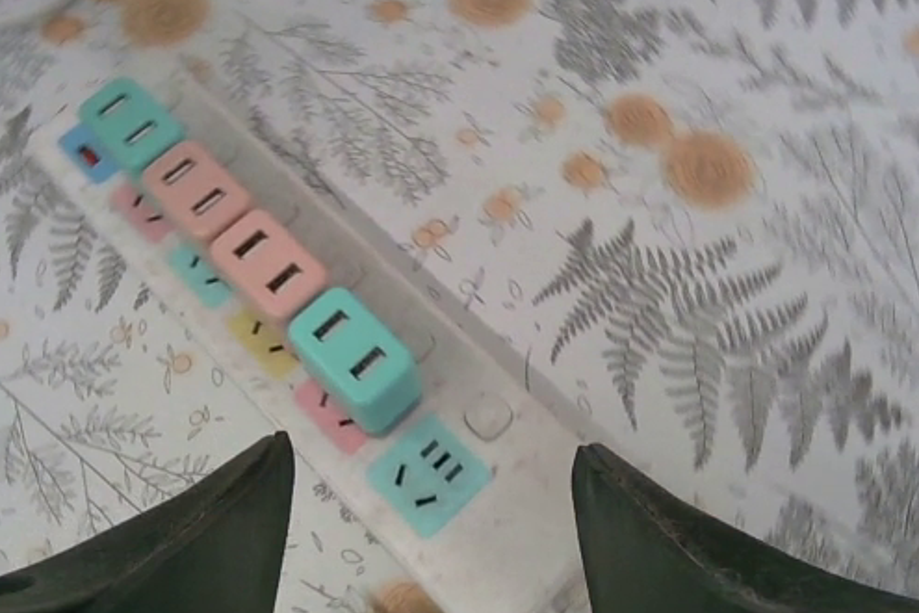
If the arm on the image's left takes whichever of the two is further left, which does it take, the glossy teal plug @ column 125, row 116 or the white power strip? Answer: the glossy teal plug
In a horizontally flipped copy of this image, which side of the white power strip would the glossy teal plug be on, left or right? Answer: right
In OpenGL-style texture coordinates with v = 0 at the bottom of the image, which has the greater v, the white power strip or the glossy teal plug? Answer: the glossy teal plug
